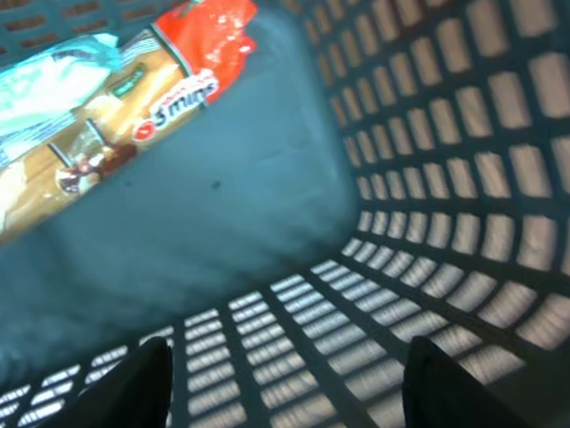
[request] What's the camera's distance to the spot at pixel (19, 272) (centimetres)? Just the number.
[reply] 31
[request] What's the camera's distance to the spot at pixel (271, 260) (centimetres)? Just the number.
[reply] 35
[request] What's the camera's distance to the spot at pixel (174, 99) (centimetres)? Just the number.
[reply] 29
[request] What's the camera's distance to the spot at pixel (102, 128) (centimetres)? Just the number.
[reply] 28
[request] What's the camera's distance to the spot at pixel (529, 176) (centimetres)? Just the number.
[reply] 20
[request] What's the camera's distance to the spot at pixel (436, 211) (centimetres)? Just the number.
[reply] 27
